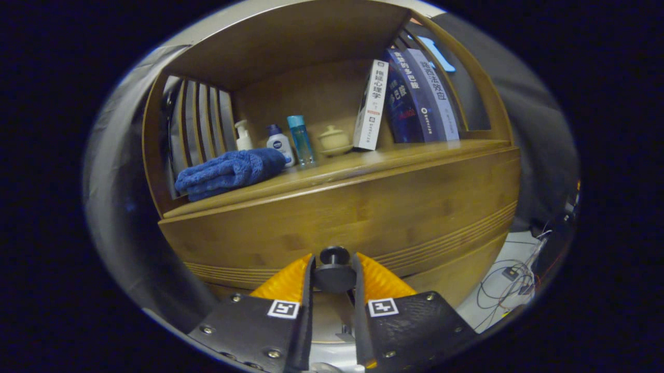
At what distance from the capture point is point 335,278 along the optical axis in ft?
0.37

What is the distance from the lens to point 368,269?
0.376 ft

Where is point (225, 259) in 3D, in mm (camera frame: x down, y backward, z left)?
(91, -158, 134)

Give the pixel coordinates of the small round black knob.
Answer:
[334, 256]

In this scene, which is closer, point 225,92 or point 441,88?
point 441,88

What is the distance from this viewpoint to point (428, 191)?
0.443 ft

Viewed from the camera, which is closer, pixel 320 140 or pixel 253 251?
pixel 253 251

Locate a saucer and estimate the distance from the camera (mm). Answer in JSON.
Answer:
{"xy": [336, 153], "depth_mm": 378}

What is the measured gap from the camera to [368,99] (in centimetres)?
28.0

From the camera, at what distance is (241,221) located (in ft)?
0.47

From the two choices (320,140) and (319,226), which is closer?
(319,226)

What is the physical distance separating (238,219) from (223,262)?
8.5 cm

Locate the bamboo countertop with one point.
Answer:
(394,156)

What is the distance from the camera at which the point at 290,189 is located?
145 millimetres

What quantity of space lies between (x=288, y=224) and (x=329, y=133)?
0.29 metres

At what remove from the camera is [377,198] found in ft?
0.45

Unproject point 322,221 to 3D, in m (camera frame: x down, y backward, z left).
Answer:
(0.027, -0.140, 0.012)

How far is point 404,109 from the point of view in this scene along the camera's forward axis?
0.989 ft

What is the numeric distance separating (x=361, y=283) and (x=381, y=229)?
6.3 centimetres

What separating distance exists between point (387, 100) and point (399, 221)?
38.3 cm
